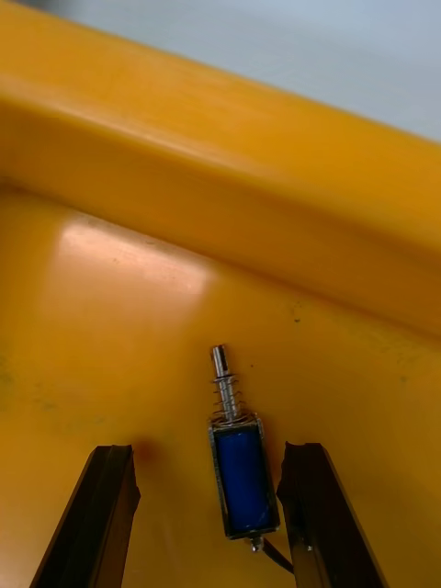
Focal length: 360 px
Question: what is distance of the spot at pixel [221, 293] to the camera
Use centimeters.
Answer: Estimated at 12 centimeters.

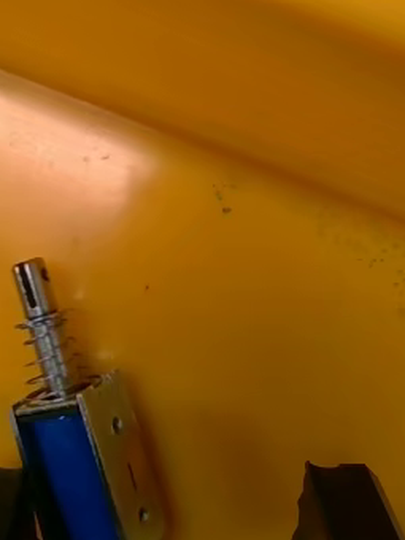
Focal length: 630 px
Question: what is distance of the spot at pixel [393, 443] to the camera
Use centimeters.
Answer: Estimated at 12 centimeters.

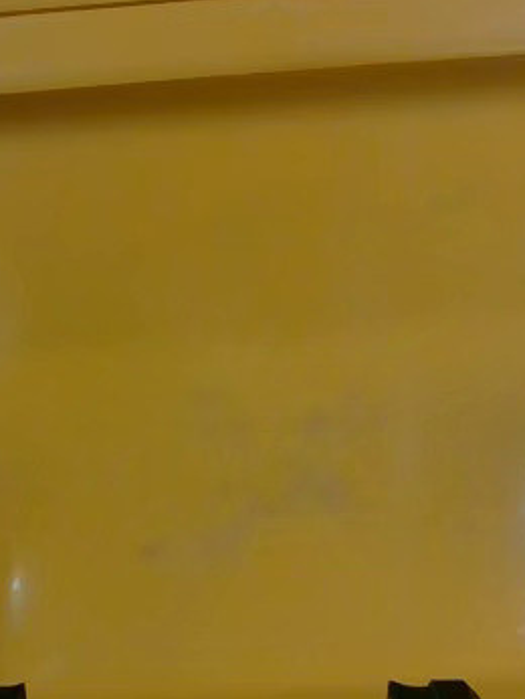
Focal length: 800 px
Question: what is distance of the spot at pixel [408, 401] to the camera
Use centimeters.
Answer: Estimated at 26 centimeters.

